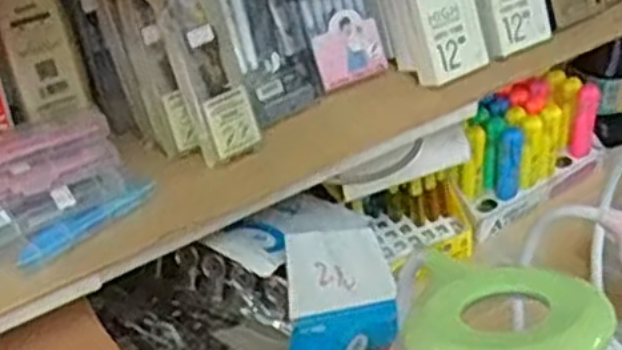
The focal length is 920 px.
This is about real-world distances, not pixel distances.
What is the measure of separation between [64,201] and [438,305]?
0.339m

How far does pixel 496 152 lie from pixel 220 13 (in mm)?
374

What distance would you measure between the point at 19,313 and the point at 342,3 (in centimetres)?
36.4

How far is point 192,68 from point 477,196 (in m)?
0.402

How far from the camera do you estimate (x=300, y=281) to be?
0.708m

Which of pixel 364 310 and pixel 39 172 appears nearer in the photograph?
pixel 39 172

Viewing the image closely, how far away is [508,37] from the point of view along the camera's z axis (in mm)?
825

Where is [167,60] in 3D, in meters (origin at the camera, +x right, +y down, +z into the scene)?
(-0.107, -0.085, 0.685)

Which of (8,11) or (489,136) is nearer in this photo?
(8,11)

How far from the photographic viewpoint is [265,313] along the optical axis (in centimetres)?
75.0

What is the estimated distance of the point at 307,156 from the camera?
73.6 centimetres

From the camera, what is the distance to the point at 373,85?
2.589 feet

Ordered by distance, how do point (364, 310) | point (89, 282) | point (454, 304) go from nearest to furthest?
point (454, 304) → point (89, 282) → point (364, 310)

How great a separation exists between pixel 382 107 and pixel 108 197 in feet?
0.830

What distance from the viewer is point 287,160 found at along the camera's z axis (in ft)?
2.387

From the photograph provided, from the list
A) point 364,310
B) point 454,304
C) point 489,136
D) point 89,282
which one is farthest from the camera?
point 489,136

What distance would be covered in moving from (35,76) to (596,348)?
1.584 ft

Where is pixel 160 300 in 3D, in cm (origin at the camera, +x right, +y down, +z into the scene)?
(-12.8, 10.7, 78.4)

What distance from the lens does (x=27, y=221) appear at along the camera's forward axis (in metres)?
0.627

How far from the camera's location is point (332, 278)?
0.731 meters

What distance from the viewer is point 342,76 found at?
777mm

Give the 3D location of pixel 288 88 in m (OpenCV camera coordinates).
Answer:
(-0.018, -0.071, 0.748)

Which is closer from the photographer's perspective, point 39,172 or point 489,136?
point 39,172
